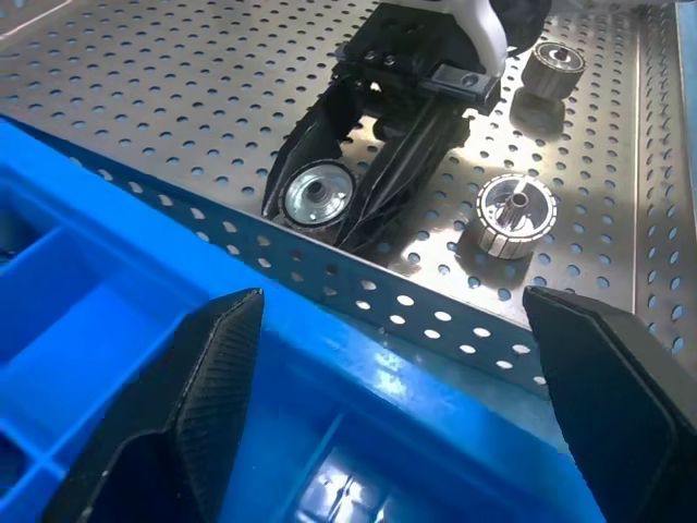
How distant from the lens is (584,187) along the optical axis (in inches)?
9.61

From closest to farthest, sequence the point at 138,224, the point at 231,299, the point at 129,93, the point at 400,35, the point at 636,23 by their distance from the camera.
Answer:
the point at 231,299 < the point at 138,224 < the point at 400,35 < the point at 129,93 < the point at 636,23

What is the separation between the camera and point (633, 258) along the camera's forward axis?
218 mm

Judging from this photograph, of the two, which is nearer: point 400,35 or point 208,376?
point 208,376

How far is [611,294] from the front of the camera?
20.4 centimetres

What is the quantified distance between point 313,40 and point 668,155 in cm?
23.9

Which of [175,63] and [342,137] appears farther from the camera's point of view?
[175,63]

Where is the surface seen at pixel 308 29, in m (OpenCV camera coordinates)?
(-0.029, -0.175, 0.313)

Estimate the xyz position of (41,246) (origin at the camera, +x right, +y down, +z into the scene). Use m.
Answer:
(-0.100, -0.006, 0.137)

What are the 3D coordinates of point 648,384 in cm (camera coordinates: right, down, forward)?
(4.5, 1.8, 6.2)

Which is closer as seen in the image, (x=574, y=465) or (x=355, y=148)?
(x=574, y=465)

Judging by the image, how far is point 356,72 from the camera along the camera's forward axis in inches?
7.50

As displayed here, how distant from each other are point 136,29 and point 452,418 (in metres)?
0.33

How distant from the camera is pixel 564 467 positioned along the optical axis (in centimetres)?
9.5

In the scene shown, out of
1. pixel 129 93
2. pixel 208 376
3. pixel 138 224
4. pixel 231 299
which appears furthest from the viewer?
pixel 129 93

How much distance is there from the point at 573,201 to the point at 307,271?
0.16m

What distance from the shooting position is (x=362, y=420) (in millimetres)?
114

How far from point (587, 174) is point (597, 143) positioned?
0.03 m

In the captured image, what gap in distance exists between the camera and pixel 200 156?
231mm

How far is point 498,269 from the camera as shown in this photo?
8.16 inches

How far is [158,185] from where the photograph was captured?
16.7cm

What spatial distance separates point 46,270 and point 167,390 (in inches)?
4.40

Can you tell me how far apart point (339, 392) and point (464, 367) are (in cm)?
8.5
